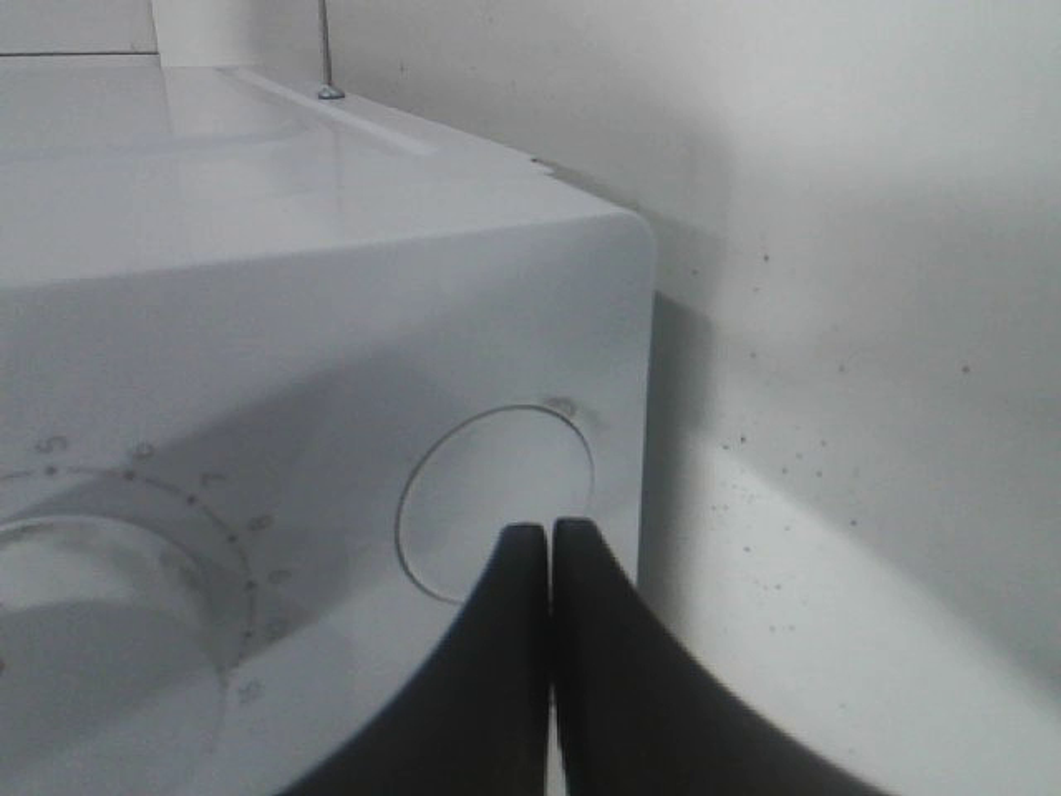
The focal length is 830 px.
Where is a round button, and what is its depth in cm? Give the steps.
Pixel: (483, 481)
Edges: (398, 556), (579, 430)
Size in pixels = sqrt((579 - 398)^2 + (556 - 430)^2) = 221 px
Physical size: about 3.2 cm
Distance = focal length * physical size / size in pixels = 830 * 3.2 / 221 = 12.0 cm
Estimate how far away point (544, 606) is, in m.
0.093
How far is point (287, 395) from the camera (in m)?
0.104
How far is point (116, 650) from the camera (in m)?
0.090
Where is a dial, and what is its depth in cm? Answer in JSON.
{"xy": [83, 616], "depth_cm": 8.8}
